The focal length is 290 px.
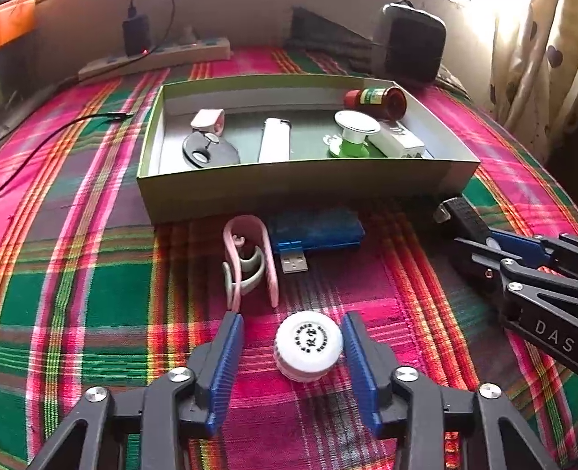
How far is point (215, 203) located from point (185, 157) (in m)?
0.037

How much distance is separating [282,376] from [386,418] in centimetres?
5.9

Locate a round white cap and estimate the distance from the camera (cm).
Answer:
[308, 346], 10.4 cm

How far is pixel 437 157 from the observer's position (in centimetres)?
23.4

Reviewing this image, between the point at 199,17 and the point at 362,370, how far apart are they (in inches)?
22.48

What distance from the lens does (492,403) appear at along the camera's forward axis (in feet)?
0.176

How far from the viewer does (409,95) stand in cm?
25.0

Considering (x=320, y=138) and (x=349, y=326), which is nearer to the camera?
(x=349, y=326)

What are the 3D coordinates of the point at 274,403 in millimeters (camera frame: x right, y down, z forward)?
(-6, 69, 104)

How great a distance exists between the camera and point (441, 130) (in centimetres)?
22.2

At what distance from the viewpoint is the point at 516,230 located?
0.191 m

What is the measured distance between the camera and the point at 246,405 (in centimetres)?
10.2

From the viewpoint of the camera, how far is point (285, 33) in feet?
1.498

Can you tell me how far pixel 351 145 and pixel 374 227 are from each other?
0.071 metres

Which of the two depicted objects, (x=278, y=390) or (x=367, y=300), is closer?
(x=278, y=390)

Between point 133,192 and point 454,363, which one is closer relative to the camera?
point 454,363

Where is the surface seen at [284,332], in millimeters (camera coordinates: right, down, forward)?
(-2, 38, 107)

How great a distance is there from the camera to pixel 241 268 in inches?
5.10
